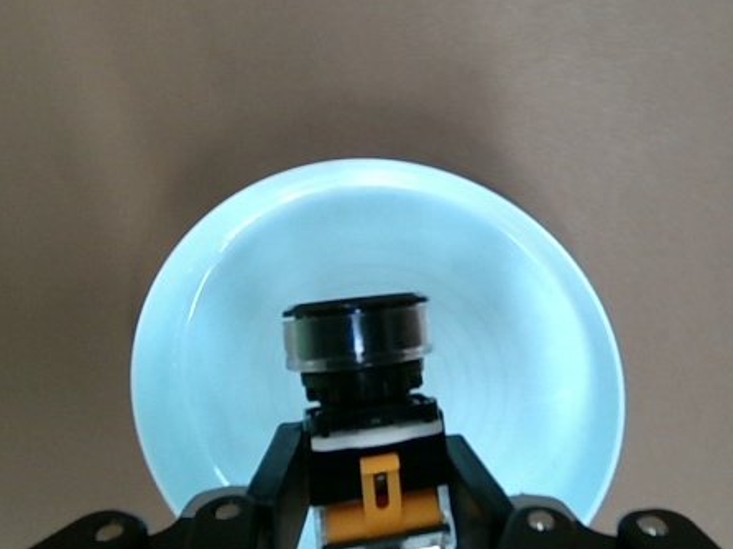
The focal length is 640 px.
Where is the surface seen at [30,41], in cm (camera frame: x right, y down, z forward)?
(-12.7, -8.8, 24.6)

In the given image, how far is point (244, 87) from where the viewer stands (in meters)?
0.237

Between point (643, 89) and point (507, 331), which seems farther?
point (507, 331)

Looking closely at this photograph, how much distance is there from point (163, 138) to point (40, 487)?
166mm

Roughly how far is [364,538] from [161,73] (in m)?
0.184

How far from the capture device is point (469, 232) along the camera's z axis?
229 mm

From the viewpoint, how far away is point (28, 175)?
0.852 feet

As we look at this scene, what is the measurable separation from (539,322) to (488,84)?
0.089 meters

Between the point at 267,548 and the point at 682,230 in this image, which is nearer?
the point at 267,548

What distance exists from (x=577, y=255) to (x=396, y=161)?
0.077m

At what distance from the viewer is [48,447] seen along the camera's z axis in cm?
29.0

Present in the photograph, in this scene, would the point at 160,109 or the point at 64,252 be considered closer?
the point at 160,109

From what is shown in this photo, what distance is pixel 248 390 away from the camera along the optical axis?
0.264 meters

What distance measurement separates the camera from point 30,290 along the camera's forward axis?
27.2cm

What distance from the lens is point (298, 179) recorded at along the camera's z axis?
0.746 ft

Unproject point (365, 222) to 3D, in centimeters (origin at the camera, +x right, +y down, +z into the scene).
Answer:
(0.0, -1.9, 23.6)

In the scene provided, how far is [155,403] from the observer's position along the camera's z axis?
0.261 meters
